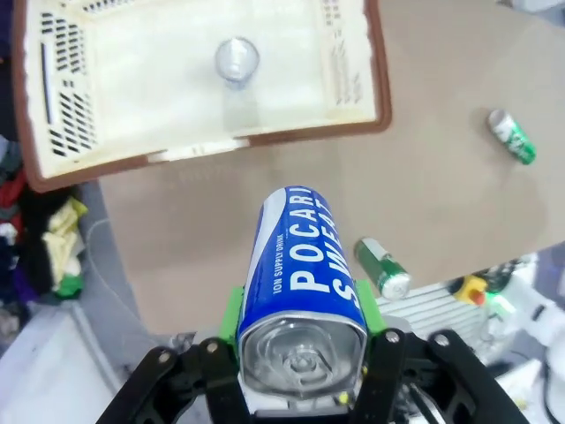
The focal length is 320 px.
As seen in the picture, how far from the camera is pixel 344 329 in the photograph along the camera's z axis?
102 mm

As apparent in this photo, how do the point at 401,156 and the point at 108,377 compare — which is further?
the point at 108,377

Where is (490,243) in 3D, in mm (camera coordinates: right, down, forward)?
(467, 59, 617)

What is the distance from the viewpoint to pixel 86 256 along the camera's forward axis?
140.9 centimetres

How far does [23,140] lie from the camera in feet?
0.821

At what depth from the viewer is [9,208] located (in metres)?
1.066

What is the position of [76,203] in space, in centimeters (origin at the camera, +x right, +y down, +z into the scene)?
(-95.6, -6.2, 126.9)

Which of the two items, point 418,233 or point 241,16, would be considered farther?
point 418,233

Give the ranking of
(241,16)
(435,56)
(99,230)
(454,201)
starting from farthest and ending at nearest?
(99,230) > (454,201) > (435,56) > (241,16)

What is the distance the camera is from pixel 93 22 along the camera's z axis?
38.2 cm

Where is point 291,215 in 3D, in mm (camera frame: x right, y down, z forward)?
(5, -1, 168)

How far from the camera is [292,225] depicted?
15.8 cm

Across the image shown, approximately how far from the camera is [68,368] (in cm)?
126.0

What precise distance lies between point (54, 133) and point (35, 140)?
0.142 ft

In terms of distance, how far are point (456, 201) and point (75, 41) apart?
2.356 ft

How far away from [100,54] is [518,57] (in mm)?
808

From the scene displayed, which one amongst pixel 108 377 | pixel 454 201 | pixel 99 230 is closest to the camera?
pixel 454 201

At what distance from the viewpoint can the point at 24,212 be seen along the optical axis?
3.527ft

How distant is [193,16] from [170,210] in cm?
31.4

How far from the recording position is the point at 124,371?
1652 mm

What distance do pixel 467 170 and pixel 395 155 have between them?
6.70 inches

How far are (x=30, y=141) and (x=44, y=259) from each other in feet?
3.966
